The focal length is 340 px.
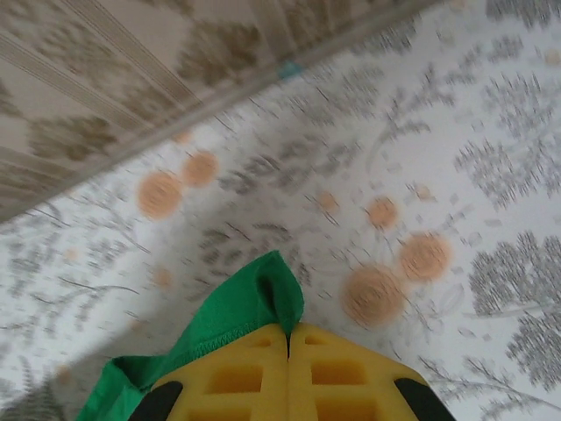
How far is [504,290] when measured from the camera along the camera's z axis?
0.205 meters

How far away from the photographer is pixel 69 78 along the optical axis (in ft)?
0.739

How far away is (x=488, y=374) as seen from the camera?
0.200m

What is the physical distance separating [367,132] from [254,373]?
0.203m

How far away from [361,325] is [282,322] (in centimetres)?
14.9

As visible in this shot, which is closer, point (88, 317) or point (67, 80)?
point (67, 80)

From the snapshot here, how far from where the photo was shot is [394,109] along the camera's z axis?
0.239 meters

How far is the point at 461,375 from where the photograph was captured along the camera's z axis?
203 mm

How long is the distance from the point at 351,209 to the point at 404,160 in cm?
4.9

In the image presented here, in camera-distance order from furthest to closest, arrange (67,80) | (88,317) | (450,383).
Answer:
(88,317), (67,80), (450,383)

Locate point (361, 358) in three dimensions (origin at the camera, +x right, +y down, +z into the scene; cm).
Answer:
(1.6, 3.1, 7.1)

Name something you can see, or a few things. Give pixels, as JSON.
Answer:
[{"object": "t-shirt", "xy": [246, 310]}]

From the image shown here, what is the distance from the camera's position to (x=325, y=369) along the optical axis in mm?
71

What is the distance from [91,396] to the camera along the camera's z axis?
9.44 inches

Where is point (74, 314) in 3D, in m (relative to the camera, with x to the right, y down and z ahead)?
(-0.173, 0.086, 0.280)

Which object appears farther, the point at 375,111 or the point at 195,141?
the point at 195,141

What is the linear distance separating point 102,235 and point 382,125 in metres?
0.240

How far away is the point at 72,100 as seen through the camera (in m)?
0.243
